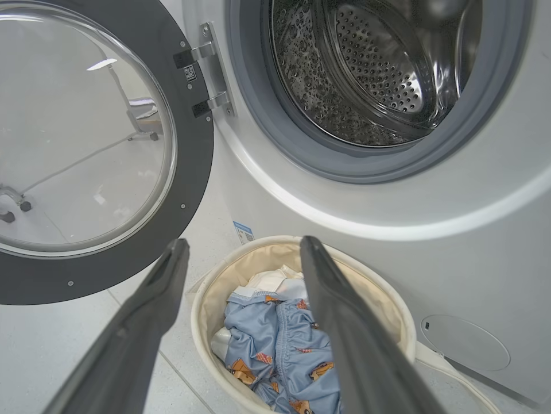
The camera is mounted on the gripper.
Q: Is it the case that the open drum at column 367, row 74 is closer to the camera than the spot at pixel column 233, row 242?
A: yes
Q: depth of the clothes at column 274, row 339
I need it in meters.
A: 0.375
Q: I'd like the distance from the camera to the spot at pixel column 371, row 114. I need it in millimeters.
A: 649
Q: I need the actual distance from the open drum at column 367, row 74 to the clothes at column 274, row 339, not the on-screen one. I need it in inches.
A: 21.4
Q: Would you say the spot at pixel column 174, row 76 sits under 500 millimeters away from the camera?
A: yes
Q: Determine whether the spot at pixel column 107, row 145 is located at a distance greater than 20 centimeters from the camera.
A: yes
